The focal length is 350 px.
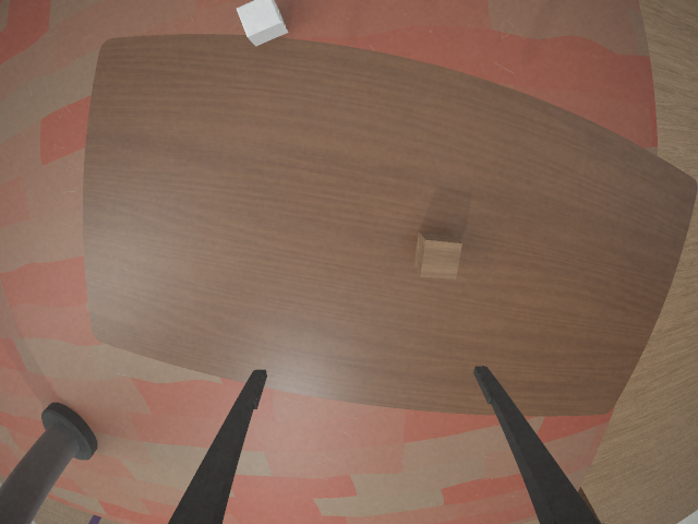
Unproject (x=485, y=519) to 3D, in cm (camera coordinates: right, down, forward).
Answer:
(19.0, 35.7, 37.5)

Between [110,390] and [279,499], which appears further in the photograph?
[279,499]

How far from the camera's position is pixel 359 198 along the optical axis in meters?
0.250

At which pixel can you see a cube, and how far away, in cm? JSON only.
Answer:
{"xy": [437, 255], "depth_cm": 23.5}

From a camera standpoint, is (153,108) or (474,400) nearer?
(153,108)

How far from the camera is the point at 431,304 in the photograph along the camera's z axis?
274mm

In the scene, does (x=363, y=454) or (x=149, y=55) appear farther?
(x=363, y=454)

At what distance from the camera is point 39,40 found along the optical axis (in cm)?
20.0

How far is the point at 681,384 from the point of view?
1.470 meters

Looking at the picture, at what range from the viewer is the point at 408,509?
1.183 feet

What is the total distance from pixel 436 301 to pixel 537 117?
16.7 cm

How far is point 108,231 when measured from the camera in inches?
10.16

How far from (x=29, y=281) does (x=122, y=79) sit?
0.794ft

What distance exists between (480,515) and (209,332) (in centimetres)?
42.2

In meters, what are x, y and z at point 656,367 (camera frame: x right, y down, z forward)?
(1.746, 0.598, 1.411)

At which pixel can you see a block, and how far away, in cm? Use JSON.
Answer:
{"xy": [262, 21], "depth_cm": 18.9}

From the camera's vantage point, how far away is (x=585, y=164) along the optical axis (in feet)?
0.780

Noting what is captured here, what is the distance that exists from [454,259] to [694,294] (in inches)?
83.07

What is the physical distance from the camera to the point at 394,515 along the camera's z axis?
0.365 metres
